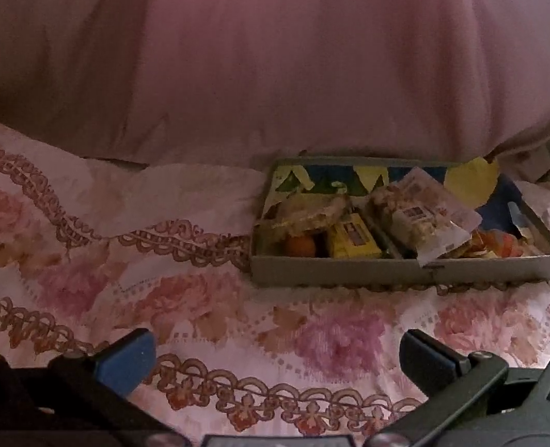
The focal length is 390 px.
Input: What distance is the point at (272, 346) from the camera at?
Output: 12.6 inches.
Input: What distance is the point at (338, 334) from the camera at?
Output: 12.7 inches.
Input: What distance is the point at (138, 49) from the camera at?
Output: 25.2 inches.
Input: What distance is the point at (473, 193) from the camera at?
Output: 20.5 inches.
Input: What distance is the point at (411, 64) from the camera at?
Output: 23.3 inches.
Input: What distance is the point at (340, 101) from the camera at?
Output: 25.8 inches.
